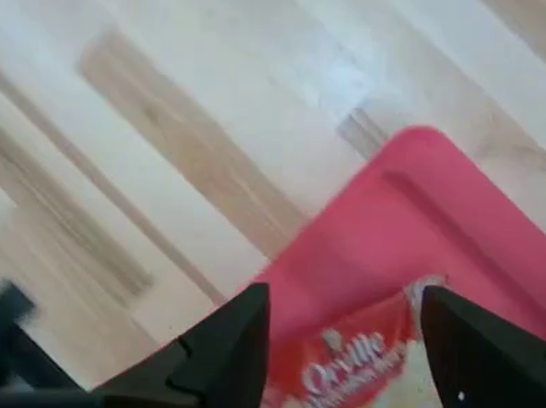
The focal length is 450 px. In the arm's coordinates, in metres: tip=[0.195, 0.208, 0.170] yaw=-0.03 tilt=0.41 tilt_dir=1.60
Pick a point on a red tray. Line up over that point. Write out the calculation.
Red tray: pixel (444, 212)
Spot straight below the gripper: (331, 269)
Error right in the image ≈ 0.073 m
Error up in the image ≈ 0.035 m
Image right, in the arm's axes = (cos(yaw), sin(yaw)) = (cos(-0.03), sin(-0.03)) = (1.000, -0.030)
Image up, in the arm's axes = (-sin(yaw), cos(yaw)) = (0.030, 1.000)
Move = error right · image right + error up · image up = 0.073 · (1.000, -0.030) + 0.035 · (0.030, 1.000) = (0.074, 0.033) m
Target = tip + move = (0.195, 0.208) + (0.074, 0.033) = (0.269, 0.241) m
Length of the move = √(0.074² + 0.033²) = 0.081 m
Lined up already (within 0.02 m)? 0.081 ≥ 0.02, so no
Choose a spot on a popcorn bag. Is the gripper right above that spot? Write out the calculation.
Popcorn bag: pixel (362, 389)
Spot straight below the gripper: (331, 269)
Error right in the image ≈ 0.018 m
Error up in the image ≈ -0.067 m
Image right, in the arm's axes = (cos(yaw), sin(yaw)) = (cos(-0.03), sin(-0.03)) = (1.000, -0.030)
Image up, in the arm's axes = (-sin(yaw), cos(yaw)) = (0.030, 1.000)
Move = error right · image right + error up · image up = 0.018 · (1.000, -0.030) + (-0.067) · (0.030, 1.000) = (0.016, -0.068) m
Target = tip + move = (0.195, 0.208) + (0.016, -0.068) = (0.211, 0.140) m
Length of the move = √(0.016² + (-0.068)²) = 0.070 m
Lined up (within 0.02 m)? 0.070 ≥ 0.02, so no
